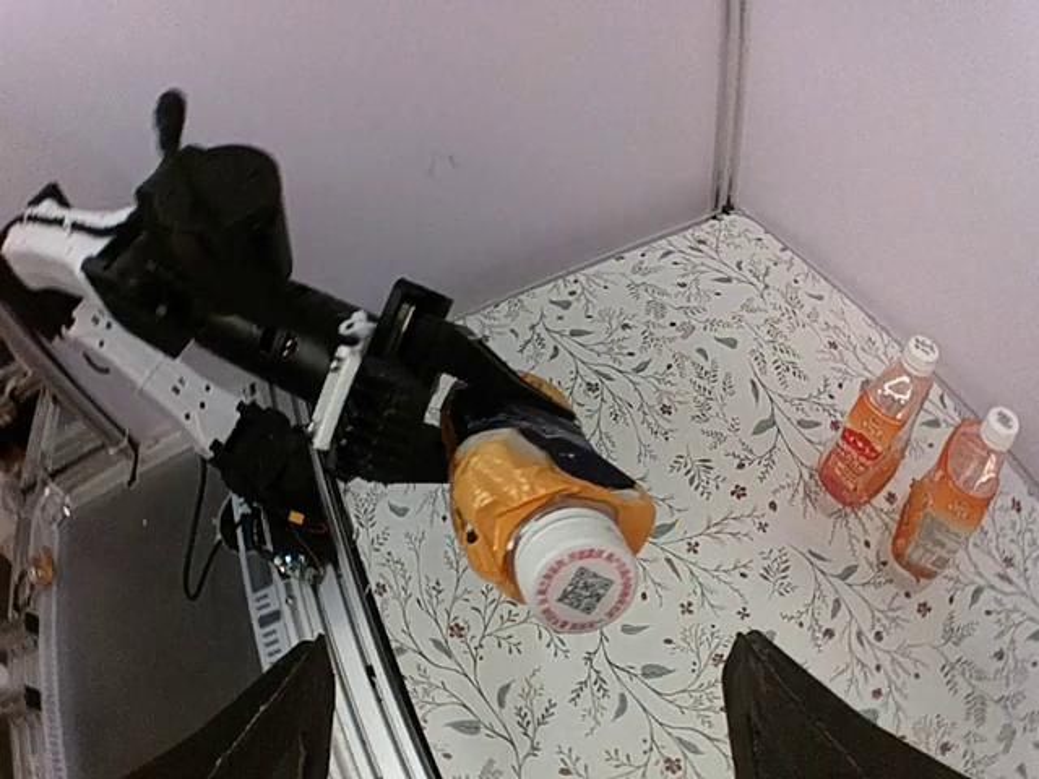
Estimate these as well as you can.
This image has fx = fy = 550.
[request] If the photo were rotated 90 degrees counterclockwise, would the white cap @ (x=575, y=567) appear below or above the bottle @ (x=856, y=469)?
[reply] Below
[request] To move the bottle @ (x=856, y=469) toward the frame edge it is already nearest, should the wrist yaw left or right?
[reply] Left
